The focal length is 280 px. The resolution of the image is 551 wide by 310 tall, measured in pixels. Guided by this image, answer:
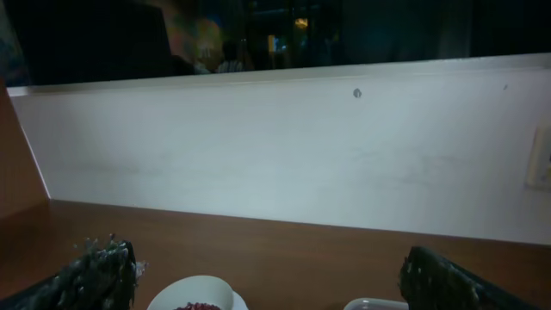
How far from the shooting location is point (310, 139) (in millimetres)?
673

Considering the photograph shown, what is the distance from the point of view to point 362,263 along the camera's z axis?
57.9 centimetres

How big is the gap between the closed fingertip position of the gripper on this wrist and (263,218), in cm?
69.2

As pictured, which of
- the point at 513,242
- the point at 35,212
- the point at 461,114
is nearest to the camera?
the point at 461,114

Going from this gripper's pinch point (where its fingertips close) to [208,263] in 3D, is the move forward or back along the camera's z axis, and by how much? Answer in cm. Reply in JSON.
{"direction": "forward", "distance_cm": 50.7}

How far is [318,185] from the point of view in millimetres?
701

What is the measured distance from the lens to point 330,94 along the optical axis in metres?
0.63

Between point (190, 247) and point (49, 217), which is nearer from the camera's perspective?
point (190, 247)

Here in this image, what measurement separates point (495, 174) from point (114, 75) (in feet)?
3.54

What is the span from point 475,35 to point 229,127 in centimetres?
60.7

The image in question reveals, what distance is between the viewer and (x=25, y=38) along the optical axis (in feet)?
3.09

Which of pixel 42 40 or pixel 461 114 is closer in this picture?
pixel 461 114

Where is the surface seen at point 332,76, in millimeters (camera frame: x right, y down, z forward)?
(132, -173, 618)

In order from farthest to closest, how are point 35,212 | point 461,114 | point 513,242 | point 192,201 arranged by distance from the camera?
point 35,212 → point 192,201 → point 513,242 → point 461,114

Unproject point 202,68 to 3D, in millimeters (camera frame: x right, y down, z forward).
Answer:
(-208, -255, 825)

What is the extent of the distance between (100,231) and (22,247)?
17.3 centimetres

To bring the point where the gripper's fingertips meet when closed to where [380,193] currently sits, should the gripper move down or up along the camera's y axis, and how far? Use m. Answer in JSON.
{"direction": "down", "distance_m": 0.057}

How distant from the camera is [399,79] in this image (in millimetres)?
581

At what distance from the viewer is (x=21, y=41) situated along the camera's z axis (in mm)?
951

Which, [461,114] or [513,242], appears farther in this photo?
[513,242]

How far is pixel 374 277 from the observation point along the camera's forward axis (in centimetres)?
53.6

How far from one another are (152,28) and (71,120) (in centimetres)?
38.0

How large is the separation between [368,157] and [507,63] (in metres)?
0.31

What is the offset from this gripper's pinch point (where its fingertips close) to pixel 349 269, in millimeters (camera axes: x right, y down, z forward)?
(155, 197, 469)

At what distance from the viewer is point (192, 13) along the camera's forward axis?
2.603 feet

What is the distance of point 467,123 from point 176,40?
2.567ft

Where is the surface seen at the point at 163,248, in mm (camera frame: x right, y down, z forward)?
(-262, 223, 663)
